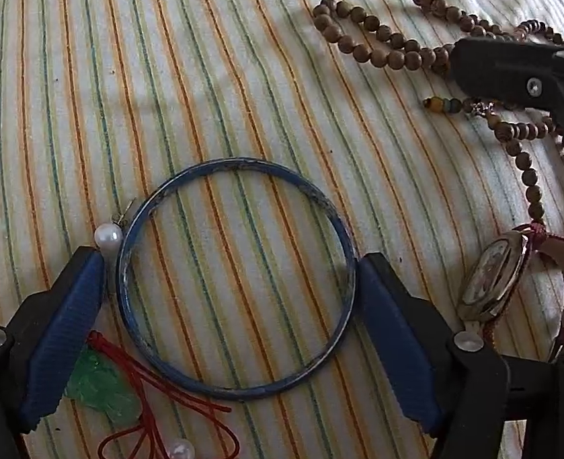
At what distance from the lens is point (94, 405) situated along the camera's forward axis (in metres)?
0.10

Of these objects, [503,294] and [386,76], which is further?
[386,76]

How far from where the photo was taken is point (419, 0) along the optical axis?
15.3 cm

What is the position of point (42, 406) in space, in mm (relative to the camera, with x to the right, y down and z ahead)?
(-43, 36, 65)

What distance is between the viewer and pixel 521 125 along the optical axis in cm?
14.1

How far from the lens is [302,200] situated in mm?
127

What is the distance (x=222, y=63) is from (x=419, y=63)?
71 mm

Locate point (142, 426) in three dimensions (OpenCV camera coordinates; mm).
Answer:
(-36, 56, 102)

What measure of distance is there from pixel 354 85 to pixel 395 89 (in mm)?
17

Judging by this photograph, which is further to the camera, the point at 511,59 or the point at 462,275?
the point at 462,275

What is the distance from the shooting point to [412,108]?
5.63 inches

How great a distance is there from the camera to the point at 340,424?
11.2 centimetres

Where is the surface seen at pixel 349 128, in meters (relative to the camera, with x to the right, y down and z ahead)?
(0.023, -0.033, 0.136)

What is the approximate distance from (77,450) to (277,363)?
0.06m

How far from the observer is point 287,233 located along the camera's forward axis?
124mm

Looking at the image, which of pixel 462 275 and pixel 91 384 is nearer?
pixel 91 384

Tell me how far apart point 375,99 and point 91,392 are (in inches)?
5.19

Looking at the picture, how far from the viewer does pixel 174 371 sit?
4.25 inches

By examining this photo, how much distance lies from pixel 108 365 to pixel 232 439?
0.131 ft

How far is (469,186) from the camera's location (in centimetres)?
13.9

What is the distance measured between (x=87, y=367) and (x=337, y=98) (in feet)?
0.38
